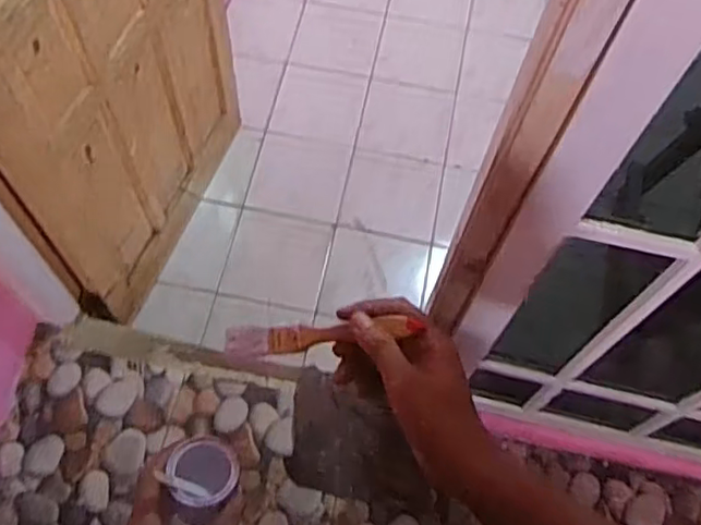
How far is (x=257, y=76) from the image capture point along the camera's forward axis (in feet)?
8.083

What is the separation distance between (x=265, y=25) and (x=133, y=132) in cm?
110.0

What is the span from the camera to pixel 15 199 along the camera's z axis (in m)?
1.343

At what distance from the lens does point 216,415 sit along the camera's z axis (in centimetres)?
161.3

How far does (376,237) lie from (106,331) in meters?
0.883

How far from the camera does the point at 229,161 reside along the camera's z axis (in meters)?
2.330

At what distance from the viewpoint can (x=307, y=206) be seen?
227.1cm

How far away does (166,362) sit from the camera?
1.675 metres

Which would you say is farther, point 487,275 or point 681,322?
point 681,322

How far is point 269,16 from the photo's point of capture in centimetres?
259.6

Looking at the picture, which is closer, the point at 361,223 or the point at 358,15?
the point at 361,223

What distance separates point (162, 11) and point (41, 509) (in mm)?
1144

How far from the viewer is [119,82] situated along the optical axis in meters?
1.508

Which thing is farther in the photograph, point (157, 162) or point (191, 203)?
point (191, 203)

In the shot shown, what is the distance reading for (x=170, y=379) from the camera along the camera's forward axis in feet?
5.399

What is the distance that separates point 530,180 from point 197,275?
5.216ft

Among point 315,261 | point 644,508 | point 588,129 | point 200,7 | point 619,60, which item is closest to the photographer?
point 619,60

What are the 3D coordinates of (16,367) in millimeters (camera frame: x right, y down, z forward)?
(-775, 244, 1596)

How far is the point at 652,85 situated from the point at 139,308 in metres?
1.753

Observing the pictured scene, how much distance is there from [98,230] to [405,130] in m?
1.108

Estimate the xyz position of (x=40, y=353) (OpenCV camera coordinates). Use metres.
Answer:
(-0.750, 0.220, 1.667)

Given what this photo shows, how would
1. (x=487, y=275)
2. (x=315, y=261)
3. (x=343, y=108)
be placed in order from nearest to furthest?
(x=487, y=275)
(x=315, y=261)
(x=343, y=108)

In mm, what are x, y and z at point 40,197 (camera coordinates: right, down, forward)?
(-636, -133, 1415)
